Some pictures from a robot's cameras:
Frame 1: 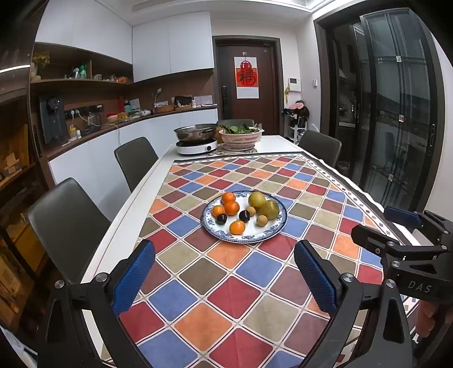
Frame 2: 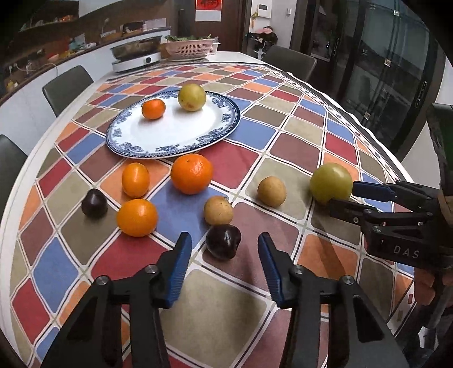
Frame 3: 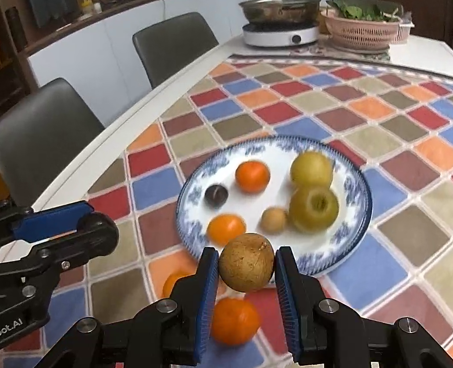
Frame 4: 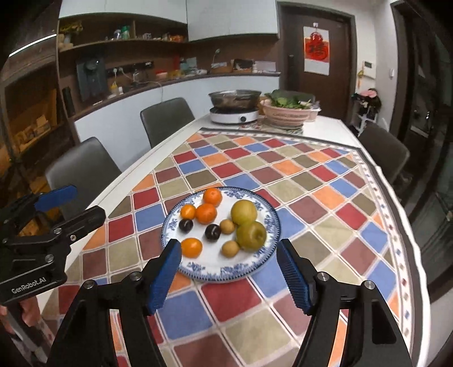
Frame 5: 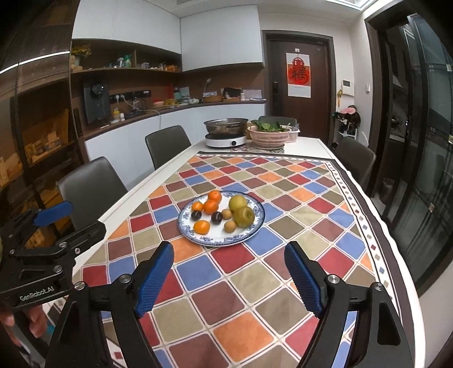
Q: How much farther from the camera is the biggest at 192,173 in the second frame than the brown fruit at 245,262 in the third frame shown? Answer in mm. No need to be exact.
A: 41 mm
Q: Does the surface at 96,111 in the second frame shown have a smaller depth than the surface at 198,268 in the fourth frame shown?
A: no
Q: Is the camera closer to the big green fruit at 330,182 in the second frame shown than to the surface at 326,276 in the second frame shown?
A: no
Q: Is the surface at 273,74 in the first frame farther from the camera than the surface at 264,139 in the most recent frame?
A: yes
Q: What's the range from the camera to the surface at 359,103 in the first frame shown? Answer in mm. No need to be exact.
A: 1156 mm
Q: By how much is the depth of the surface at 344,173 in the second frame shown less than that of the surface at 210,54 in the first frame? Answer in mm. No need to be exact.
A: 1404 mm
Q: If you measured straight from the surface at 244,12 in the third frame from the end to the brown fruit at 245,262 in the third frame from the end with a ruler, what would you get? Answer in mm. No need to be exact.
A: 835 mm
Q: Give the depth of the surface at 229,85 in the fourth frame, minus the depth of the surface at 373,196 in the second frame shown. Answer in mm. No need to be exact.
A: 1523 mm
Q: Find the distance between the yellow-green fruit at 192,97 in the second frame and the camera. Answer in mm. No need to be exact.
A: 240 mm
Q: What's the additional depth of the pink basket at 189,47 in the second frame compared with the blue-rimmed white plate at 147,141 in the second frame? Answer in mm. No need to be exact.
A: 320 mm
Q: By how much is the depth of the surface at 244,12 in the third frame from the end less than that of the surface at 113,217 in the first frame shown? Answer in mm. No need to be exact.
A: 406 mm
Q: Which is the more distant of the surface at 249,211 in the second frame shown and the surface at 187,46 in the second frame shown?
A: the surface at 187,46 in the second frame shown
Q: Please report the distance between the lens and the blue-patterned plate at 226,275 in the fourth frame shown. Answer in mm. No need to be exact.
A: 233 mm
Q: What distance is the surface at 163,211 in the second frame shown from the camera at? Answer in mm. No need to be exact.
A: 156 mm
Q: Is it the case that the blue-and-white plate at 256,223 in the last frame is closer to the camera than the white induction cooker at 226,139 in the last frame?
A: yes
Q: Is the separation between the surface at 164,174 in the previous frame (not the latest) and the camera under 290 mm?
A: no
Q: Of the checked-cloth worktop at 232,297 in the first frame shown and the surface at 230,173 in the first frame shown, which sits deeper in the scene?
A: the surface at 230,173 in the first frame shown
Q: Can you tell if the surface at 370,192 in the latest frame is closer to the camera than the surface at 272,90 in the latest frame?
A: yes
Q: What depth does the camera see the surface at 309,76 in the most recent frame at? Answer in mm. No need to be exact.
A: 1789 mm
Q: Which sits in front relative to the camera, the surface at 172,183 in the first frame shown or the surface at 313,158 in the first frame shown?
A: the surface at 172,183 in the first frame shown
